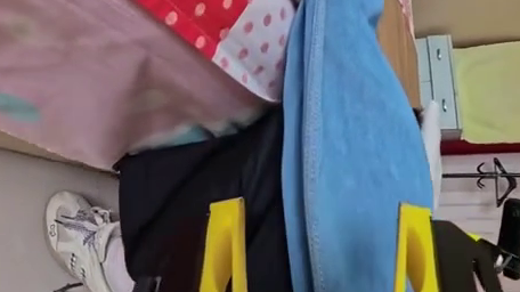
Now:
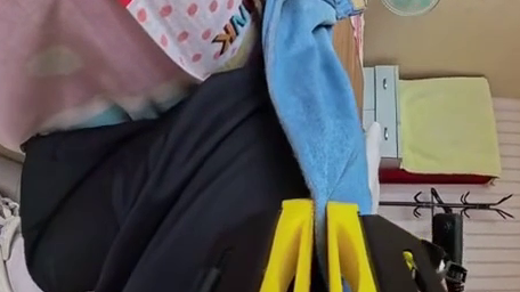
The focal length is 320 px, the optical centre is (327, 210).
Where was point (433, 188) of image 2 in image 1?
[496, 158]
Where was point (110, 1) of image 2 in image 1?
[196, 56]
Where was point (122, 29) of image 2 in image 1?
[207, 74]
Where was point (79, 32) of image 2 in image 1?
[168, 80]
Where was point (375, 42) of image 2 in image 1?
[425, 14]
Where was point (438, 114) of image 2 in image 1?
[495, 82]
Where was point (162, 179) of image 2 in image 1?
[256, 194]
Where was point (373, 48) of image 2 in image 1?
[423, 19]
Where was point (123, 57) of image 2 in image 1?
[209, 94]
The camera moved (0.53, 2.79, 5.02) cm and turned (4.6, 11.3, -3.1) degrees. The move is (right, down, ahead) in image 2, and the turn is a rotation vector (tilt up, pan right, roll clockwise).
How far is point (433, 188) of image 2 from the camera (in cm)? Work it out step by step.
Same point in image 1: (496, 158)
Lens distortion: too large to triangulate
Estimated depth ~ 312.0 cm
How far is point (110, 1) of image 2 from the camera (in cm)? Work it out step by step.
Same point in image 1: (196, 56)
Lens distortion: too large to triangulate
Estimated depth ~ 15.5 cm
